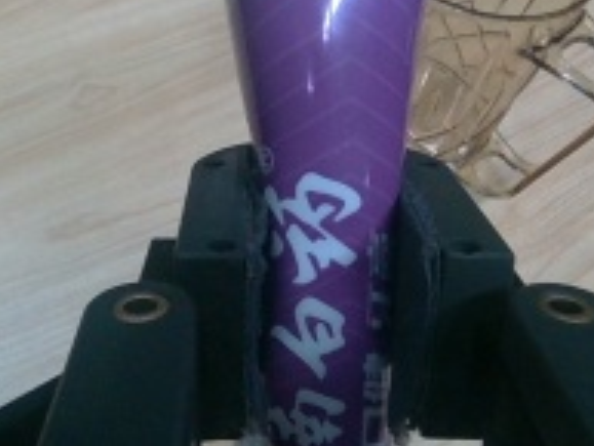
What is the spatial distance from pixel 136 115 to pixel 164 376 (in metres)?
0.240

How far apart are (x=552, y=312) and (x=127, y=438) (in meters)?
0.045

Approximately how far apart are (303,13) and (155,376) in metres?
0.042

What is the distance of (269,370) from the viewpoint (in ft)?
0.281

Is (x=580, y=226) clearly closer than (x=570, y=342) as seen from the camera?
No

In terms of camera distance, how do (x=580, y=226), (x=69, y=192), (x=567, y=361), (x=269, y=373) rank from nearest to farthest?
(x=567, y=361), (x=269, y=373), (x=69, y=192), (x=580, y=226)

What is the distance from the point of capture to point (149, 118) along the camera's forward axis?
0.940 feet

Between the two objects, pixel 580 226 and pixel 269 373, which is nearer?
pixel 269 373

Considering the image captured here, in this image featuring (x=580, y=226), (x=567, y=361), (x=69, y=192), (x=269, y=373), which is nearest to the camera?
(x=567, y=361)

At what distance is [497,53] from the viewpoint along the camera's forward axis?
0.218 metres

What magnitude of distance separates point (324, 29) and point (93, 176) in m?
0.215

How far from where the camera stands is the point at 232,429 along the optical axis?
80 mm

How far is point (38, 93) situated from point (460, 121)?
179mm

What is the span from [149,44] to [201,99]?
0.130 feet

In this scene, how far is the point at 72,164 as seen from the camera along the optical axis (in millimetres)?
272

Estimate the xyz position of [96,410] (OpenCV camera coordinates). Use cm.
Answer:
(-1.7, 1.6, 5.7)

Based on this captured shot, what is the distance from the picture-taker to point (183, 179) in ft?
0.902

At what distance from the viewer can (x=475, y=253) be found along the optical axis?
77 mm

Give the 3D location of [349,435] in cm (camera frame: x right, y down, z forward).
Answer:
(0.6, 2.6, 8.6)

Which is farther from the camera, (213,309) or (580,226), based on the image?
(580,226)

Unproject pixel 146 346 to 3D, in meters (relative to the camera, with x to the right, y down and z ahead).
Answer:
(-0.015, 0.012, 0.065)

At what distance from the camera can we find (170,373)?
0.204ft

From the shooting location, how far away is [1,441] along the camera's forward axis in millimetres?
65
